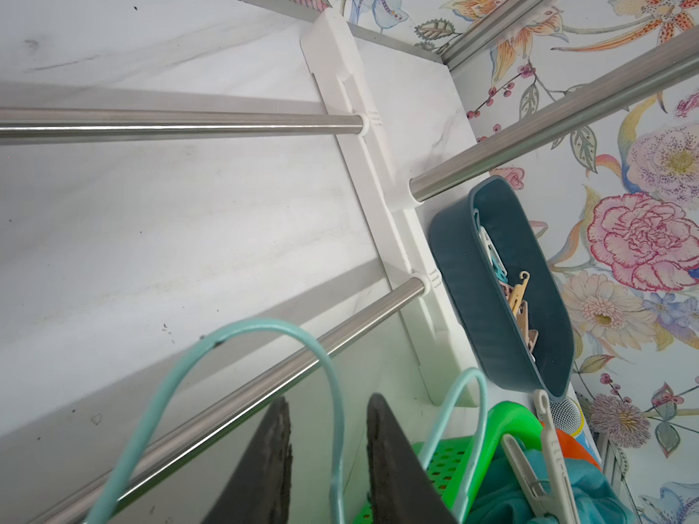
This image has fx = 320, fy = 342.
> which direction should the gripper slide sideways so it gets farther from the clothespin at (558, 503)?
left
> Would moving the dark blue bin at (483, 311) left or right bring it to the horizontal centre of the image?
left
> To get to the dark blue bin at (483, 311), which way along the depth axis does the clothespin move, closer to the camera or farther from it?
farther
